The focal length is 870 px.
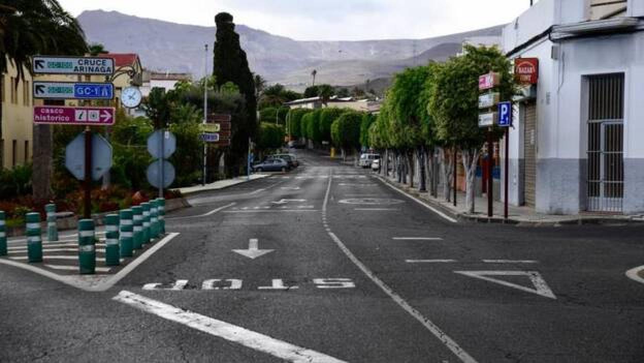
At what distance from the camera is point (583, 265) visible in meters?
14.3

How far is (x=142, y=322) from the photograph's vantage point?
29.8 ft

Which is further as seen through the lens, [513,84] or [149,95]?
[149,95]

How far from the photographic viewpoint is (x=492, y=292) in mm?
11250

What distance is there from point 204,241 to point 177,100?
5483cm

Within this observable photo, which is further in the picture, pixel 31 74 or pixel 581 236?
pixel 31 74

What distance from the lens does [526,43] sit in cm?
2955

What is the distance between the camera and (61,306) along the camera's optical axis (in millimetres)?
10180

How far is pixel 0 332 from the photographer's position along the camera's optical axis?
8539 mm

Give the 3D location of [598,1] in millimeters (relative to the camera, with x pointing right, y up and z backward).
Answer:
(8432, 5462, -26391)

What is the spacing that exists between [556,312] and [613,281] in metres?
2.92

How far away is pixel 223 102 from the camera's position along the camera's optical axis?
225ft

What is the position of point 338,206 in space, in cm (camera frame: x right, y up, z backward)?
(61, -94, -3262)

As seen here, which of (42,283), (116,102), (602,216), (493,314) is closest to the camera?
(493,314)

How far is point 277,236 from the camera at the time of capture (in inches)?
773

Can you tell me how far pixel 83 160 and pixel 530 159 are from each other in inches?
727

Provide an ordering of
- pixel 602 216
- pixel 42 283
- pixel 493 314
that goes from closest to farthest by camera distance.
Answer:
pixel 493 314
pixel 42 283
pixel 602 216

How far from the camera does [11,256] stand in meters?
16.3

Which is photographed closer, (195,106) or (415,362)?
(415,362)

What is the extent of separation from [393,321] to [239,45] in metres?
68.7

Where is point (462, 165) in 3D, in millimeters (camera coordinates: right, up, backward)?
(7847, 910, -48531)

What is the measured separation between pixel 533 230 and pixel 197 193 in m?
29.5

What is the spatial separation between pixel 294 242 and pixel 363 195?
24.1 meters
